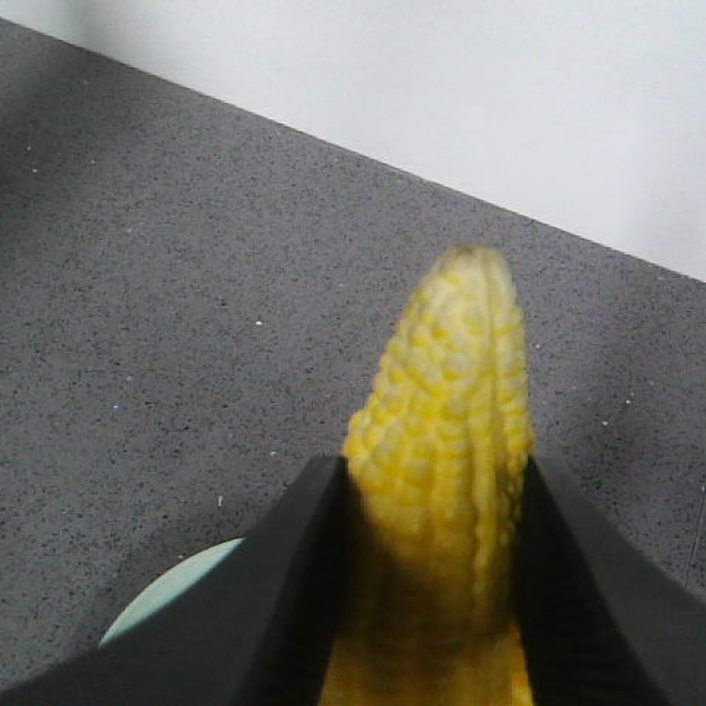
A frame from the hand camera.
**Question:** In the image from the wrist camera, what shift lines the gripper up on the cob in cm?
**Answer:** 0.0 centimetres to the right, 2.0 centimetres up

